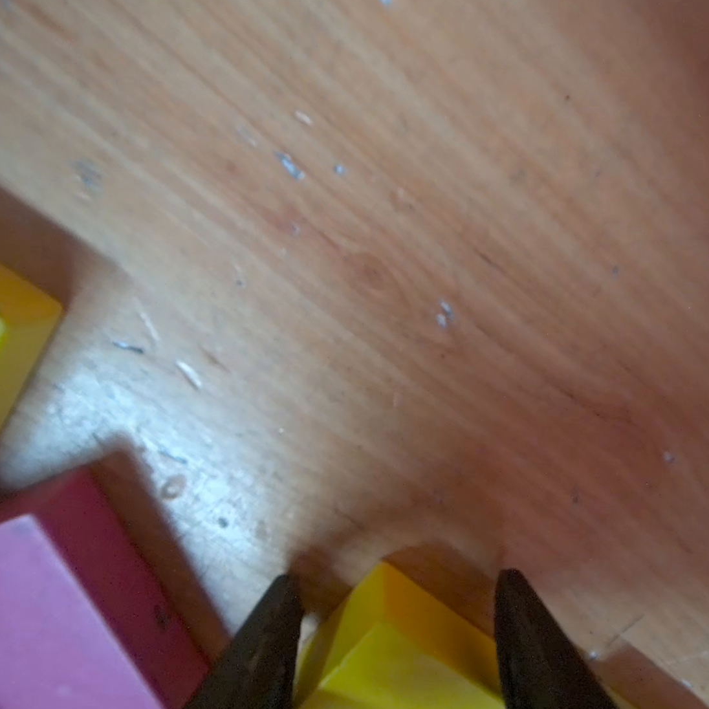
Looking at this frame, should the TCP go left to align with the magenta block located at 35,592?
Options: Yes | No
Yes
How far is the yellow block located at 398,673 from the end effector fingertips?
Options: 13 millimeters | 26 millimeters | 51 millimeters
13 millimeters
